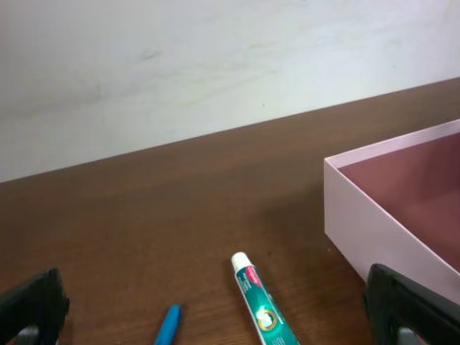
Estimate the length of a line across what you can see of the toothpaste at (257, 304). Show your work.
Actual size ≈ 2.1 cm
Opposite edges: (248, 310), (270, 296)
Size in pixels = √((270 − 248)² + (310 − 296)²) = 26 px
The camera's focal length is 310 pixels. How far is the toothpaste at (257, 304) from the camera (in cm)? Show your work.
Distance from the camera = focal length × actual size ÷ size in pixels = 310 × 2.1 ÷ 26 = 25.0 cm
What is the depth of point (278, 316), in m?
0.242
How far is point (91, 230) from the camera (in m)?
0.417
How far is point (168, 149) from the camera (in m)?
0.596
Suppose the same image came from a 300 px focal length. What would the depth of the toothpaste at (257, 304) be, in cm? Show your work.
Distance from the camera = focal length × actual size ÷ size in pixels = 300 × 2.1 ÷ 26 = 24.2 cm
